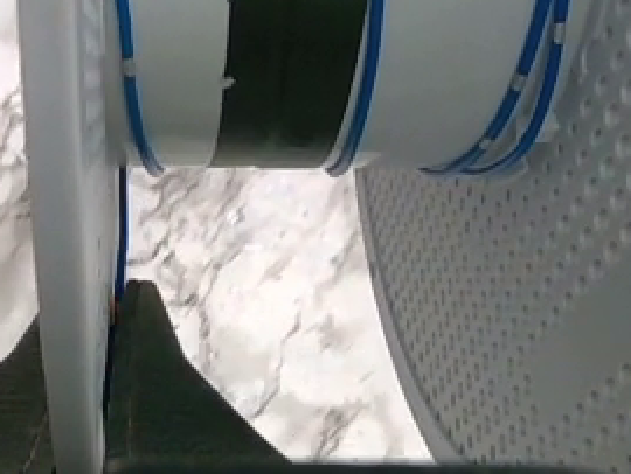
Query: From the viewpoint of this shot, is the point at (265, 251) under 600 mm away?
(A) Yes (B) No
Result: (A)
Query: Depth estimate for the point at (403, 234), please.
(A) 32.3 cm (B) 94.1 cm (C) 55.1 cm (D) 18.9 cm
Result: (D)
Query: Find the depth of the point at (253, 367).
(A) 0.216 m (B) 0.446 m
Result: (B)
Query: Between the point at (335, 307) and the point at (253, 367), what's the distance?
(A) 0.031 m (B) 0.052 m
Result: (B)
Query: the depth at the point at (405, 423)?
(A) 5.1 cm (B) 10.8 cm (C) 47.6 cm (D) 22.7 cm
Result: (C)
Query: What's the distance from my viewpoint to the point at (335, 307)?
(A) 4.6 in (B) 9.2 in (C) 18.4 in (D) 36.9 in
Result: (C)
